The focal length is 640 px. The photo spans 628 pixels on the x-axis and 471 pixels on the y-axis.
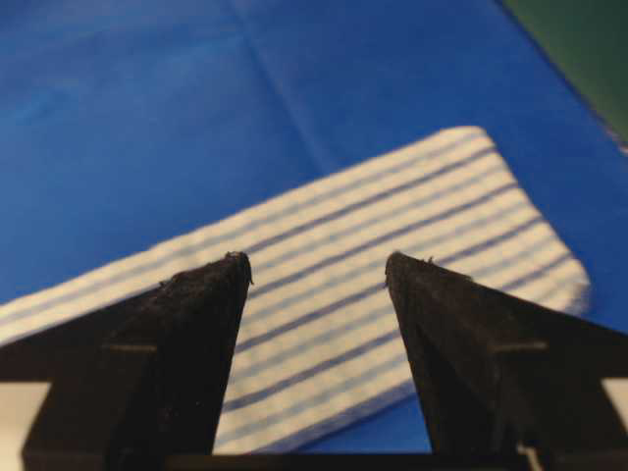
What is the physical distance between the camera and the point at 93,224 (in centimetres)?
38.8

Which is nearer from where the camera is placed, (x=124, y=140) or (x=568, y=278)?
(x=568, y=278)

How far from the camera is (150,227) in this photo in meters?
0.384

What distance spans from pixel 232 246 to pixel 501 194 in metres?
0.161

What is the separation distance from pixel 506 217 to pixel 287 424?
17.1cm

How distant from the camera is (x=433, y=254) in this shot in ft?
1.170

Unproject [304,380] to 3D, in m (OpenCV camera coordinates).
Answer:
(-0.003, 0.068, 0.322)

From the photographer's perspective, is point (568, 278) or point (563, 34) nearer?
point (568, 278)

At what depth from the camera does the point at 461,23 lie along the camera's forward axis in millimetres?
464

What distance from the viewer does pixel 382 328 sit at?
0.334m

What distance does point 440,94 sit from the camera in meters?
0.426

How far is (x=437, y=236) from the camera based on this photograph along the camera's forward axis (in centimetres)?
36.3

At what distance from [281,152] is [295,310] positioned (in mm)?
115

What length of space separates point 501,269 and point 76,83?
0.323 m

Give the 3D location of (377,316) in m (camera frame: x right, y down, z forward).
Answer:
(0.036, 0.038, 0.338)

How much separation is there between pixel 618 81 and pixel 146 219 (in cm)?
31.9

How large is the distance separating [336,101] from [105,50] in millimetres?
185

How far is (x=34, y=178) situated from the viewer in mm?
414

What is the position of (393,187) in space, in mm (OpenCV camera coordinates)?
(51, -34, 384)

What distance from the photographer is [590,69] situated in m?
0.429
